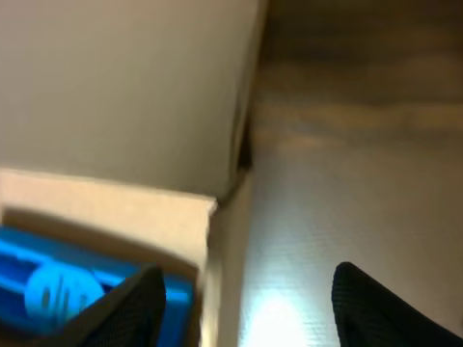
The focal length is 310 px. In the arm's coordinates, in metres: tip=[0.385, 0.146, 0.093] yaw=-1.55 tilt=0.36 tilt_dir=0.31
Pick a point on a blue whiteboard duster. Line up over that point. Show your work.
Blue whiteboard duster: at (40, 279)
Where the gripper would land: (264, 213)
Error right in the image ≈ -0.138 m
Error up in the image ≈ -0.041 m
Image right, in the arm's axes = (cos(yaw), sin(yaw)) = (cos(-1.55), sin(-1.55)) = (0.021, -1.000)
Image up, in the arm's axes = (-sin(yaw), cos(yaw)) = (1.000, 0.021)
Move = error right × image right + error up × image up = -0.138 × (0.021, -1.000) + (-0.041) × (1.000, 0.021) = (-0.044, 0.137) m
Target = tip + move = (0.385, 0.146) + (-0.044, 0.137) = (0.341, 0.283) m
Distance to move = √((-0.044)² + 0.137²) = 0.144 m
Lined up before moving (within 0.02 m)? 0.144 ≥ 0.02, so no
